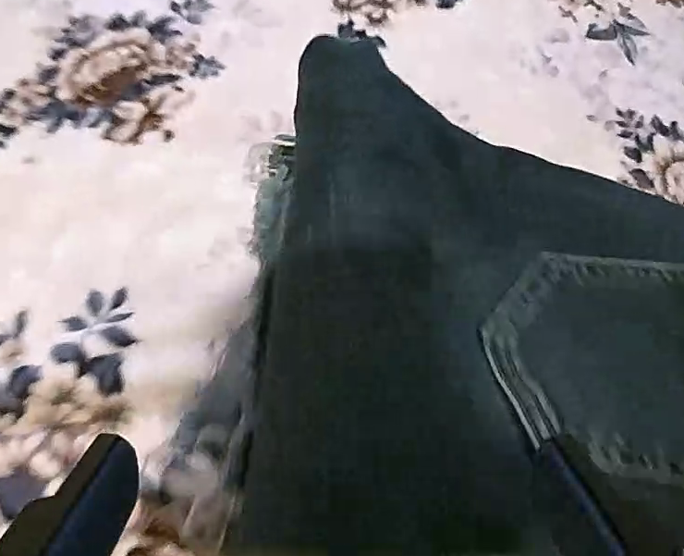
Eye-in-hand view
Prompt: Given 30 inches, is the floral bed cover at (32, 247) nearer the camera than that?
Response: yes

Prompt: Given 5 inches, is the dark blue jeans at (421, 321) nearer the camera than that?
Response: no

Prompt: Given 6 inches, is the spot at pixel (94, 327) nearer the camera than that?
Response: no

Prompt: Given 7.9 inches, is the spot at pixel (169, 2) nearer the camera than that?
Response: no

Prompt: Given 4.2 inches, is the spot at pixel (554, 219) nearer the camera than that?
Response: no

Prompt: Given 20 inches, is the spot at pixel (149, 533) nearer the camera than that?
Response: yes

